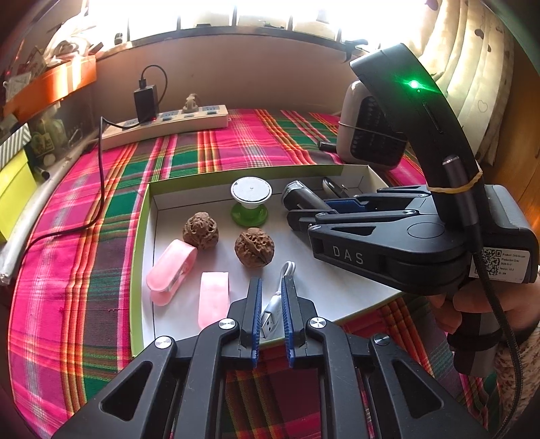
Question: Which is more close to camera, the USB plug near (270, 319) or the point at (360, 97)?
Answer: the USB plug near (270, 319)

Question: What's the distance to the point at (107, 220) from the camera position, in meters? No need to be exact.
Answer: 0.17 meters

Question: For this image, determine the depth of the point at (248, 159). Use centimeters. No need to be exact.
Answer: 26 centimeters

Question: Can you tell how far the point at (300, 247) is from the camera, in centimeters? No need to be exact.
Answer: 18 centimeters

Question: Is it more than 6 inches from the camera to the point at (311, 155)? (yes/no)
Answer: yes

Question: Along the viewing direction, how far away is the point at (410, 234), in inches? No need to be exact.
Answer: 3 inches

